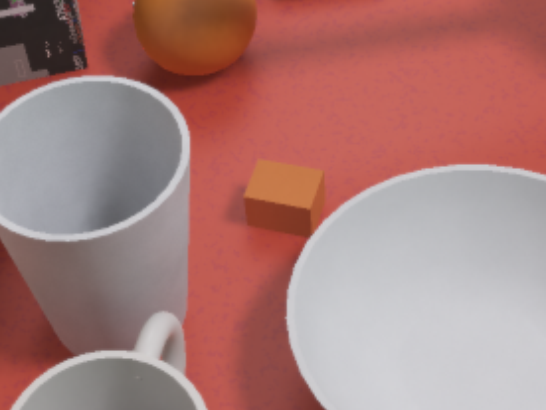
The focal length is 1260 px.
the spot at pixel (46,401) vs the spot at pixel (16,296) nearer: The spot at pixel (46,401).
camera range to the spot at pixel (208,60): 62 cm.
the spot at pixel (355,325) depth estimate: 53 cm.
distance between the spot at pixel (101,359) and the spot at pixel (208,60): 22 cm.
the spot at pixel (355,325) to the spot at pixel (541,319) dist: 8 cm.
d(the spot at pixel (309,288), the spot at pixel (16,296)): 14 cm.
depth to the spot at pixel (101,359): 45 cm.
